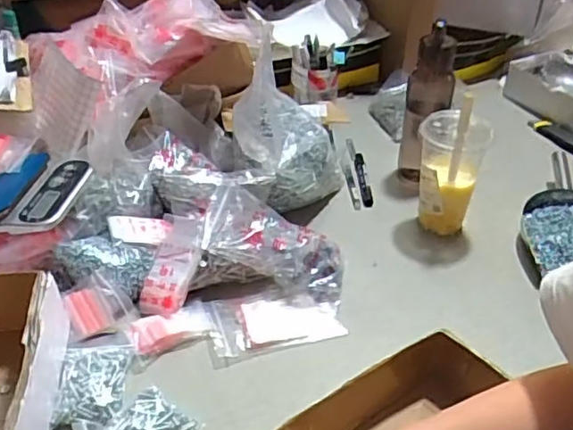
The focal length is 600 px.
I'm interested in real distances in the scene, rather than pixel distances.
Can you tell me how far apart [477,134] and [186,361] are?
1.497ft

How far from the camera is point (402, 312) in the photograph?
74.4 cm

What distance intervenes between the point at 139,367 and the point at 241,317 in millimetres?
134

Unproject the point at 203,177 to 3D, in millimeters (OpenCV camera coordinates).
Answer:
(-113, -51, 811)

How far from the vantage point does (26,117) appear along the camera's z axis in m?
0.84

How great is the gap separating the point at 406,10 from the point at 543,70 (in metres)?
0.28

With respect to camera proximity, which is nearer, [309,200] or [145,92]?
[145,92]

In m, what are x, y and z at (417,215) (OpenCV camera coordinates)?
(0.193, 0.000, 0.900)

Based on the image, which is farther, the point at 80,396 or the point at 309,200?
the point at 309,200

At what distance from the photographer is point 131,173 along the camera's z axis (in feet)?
2.65

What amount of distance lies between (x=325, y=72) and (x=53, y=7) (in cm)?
49.0

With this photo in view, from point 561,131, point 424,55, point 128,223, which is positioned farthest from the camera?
point 561,131

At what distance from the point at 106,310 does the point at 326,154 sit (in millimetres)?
375

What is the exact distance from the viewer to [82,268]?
2.335ft

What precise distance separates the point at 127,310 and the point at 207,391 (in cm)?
15.5

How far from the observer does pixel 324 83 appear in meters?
1.07

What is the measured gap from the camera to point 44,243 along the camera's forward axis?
2.312 feet

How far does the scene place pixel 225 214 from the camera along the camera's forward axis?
29.93 inches

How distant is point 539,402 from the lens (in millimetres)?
460

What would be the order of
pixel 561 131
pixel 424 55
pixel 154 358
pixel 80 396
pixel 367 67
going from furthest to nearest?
1. pixel 367 67
2. pixel 561 131
3. pixel 424 55
4. pixel 154 358
5. pixel 80 396

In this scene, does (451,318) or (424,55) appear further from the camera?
(424,55)

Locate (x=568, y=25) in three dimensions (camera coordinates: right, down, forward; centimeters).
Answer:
(54.6, -37.0, 119.1)

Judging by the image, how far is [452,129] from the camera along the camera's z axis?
31.09 inches
